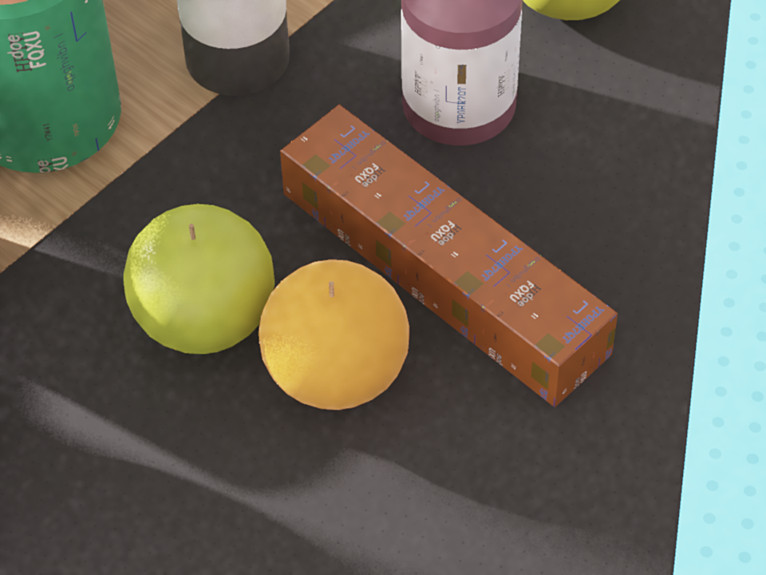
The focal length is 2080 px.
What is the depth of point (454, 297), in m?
1.061
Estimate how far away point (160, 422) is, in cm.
105.3
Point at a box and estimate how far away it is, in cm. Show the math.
Location: (449, 255)
Edge pixels: (300, 135), (596, 368)
Apparent size = √((596 - 300)² + (368 - 135)²) = 377 px
True size ≈ 20.1 cm
Distance from the camera = focal length × true size / apparent size = 2080 × 20.1 / 377 = 110.9 cm
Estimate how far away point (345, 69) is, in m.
1.188
